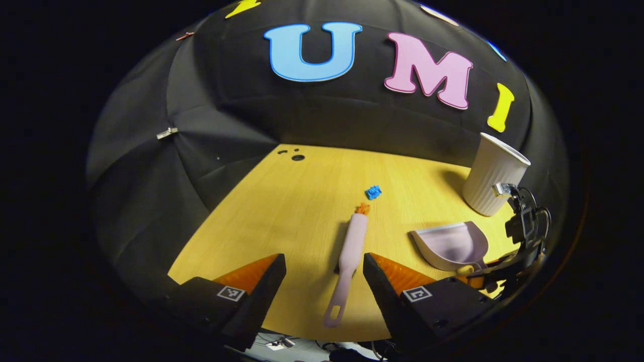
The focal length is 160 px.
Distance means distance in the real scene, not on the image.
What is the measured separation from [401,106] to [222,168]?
2.621 feet

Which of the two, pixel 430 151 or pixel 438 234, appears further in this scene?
pixel 430 151

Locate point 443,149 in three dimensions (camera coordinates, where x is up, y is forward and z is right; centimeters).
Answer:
(17.6, 55.6, 54.3)

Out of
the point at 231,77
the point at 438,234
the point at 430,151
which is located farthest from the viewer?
the point at 430,151

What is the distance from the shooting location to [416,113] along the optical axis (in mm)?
464

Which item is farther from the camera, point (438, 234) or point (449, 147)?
point (449, 147)

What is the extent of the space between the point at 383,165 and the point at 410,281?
1.917 ft

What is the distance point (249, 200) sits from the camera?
1.399 feet

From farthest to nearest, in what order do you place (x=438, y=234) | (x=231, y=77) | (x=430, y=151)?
(x=430, y=151), (x=231, y=77), (x=438, y=234)

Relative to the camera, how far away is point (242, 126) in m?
0.604

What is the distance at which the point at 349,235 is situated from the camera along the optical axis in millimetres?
284

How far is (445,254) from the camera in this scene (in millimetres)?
255

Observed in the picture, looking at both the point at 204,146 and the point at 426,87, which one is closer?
the point at 426,87

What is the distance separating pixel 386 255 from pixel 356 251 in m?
0.093

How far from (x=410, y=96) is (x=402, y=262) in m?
0.567

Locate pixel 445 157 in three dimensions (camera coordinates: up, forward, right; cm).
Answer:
(14.2, 58.8, 58.1)

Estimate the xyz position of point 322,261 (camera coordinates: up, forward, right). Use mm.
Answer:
(-171, 281, 1)

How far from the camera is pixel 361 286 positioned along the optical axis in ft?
0.745

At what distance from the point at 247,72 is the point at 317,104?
0.317 meters

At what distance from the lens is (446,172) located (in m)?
0.577

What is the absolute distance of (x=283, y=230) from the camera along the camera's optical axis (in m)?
0.347

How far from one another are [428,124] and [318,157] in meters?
0.482

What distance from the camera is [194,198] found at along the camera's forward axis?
0.567 m
